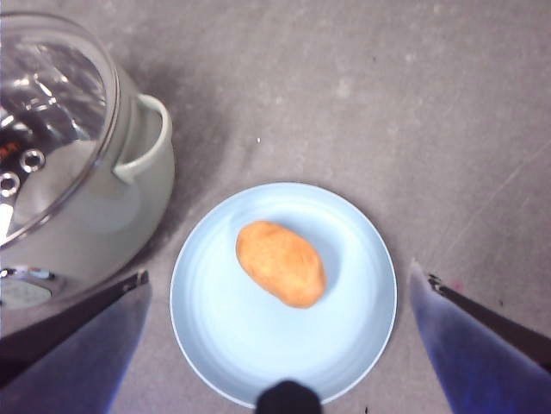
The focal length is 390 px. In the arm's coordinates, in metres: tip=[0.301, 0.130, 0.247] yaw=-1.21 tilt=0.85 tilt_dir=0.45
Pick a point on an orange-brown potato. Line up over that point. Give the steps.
Orange-brown potato: at (280, 260)
Going straight down, the gripper lands at: (304, 355)
Error right in the image ≈ -0.017 m
Error up in the image ≈ 0.065 m
Image right, in the arm's axes = (cos(yaw), sin(yaw)) = (cos(-1.21), sin(-1.21)) = (0.353, -0.936)
Image up, in the arm's axes = (-sin(yaw), cos(yaw)) = (0.936, 0.353)
Move = error right × image right + error up × image up = -0.017 × (0.353, -0.936) + 0.065 × (0.936, 0.353) = (0.055, 0.039) m
New position = tip + move = (0.301, 0.130) + (0.055, 0.039) = (0.356, 0.169) m
Distance to move = √(0.055² + 0.039²) = 0.067 m
Already lined up (within 0.02 m)? 0.067 ≥ 0.02, so no
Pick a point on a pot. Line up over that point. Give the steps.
Pot: at (81, 121)
Going straight down, the gripper lands at: (304, 355)
Error right in the image ≈ -0.236 m
Error up in the image ≈ 0.233 m
Image right, in the arm's axes = (cos(yaw), sin(yaw)) = (cos(-1.21), sin(-1.21)) = (0.353, -0.936)
Image up, in the arm's axes = (-sin(yaw), cos(yaw)) = (0.936, 0.353)
Move = error right × image right + error up × image up = -0.236 × (0.353, -0.936) + 0.233 × (0.936, 0.353) = (0.135, 0.303) m
New position = tip + move = (0.301, 0.130) + (0.135, 0.303) = (0.436, 0.433) m
Distance to move = √(0.135² + 0.303²) = 0.332 m
Already lined up (within 0.02 m)? 0.332 ≥ 0.02, so no
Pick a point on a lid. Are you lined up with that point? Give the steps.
Lid: at (58, 77)
Going straight down, the gripper lands at: (304, 355)
Error right in the image ≈ -0.240 m
Error up in the image ≈ 0.252 m
Image right, in the arm's axes = (cos(yaw), sin(yaw)) = (cos(-1.21), sin(-1.21)) = (0.353, -0.936)
Image up, in the arm's axes = (-sin(yaw), cos(yaw)) = (0.936, 0.353)
Move = error right × image right + error up × image up = -0.240 × (0.353, -0.936) + 0.252 × (0.936, 0.353) = (0.151, 0.314) m
New position = tip + move = (0.301, 0.130) + (0.151, 0.314) = (0.452, 0.444) m
Distance to move = √(0.151² + 0.314²) = 0.348 m
Lined up (within 0.02 m)? 0.348 ≥ 0.02, so no
